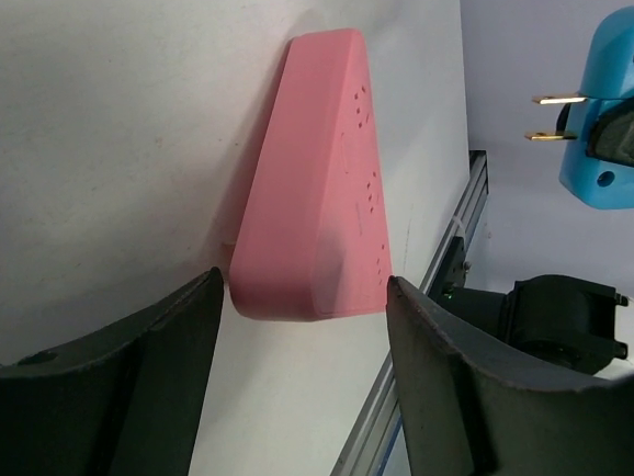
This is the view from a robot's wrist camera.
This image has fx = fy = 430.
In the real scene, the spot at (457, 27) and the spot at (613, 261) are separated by 16.9 inches, point to point.
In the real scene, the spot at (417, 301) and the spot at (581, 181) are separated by 3.3 inches, point to point.
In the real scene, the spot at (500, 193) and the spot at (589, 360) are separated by 14.2 inches, point to point.
